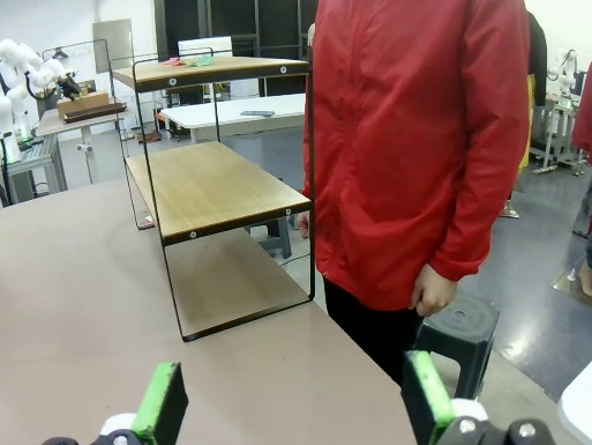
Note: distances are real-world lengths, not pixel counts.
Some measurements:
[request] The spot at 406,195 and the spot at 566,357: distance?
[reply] 1427 millimeters.
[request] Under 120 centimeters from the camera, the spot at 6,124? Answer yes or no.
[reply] No.
